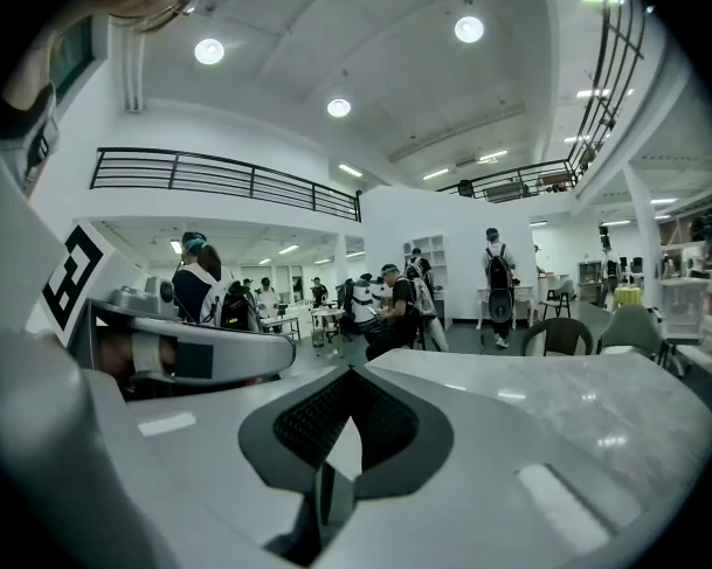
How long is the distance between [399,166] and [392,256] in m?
4.855

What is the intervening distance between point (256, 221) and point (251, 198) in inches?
20.25

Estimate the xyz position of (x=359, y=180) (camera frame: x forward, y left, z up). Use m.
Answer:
(6.365, -0.146, 4.123)

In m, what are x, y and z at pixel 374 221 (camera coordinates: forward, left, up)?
(4.416, -0.488, 1.644)

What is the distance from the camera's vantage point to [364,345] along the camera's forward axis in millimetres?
2843

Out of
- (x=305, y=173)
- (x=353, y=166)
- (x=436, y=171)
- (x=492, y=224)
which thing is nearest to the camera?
(x=492, y=224)

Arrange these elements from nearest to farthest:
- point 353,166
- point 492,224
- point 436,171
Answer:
1. point 492,224
2. point 353,166
3. point 436,171

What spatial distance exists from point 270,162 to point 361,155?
3.194m

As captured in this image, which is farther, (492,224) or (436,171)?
(436,171)

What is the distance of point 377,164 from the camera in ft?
18.231

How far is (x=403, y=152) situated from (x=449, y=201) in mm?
3890

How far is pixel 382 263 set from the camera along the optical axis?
13.885ft

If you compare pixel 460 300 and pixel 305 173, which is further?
pixel 305 173

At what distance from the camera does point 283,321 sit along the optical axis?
3.166 m

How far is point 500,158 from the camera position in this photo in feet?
15.049

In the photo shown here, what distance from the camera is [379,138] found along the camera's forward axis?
479.8 centimetres

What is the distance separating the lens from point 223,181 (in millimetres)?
2518

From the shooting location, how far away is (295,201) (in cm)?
357.2

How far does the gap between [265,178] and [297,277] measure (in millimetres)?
4017

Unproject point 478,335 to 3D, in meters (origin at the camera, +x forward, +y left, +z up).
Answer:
(2.466, -1.974, -0.838)

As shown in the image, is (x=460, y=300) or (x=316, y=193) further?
(x=316, y=193)

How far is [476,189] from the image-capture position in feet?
13.225

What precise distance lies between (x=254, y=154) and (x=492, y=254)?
4709 mm
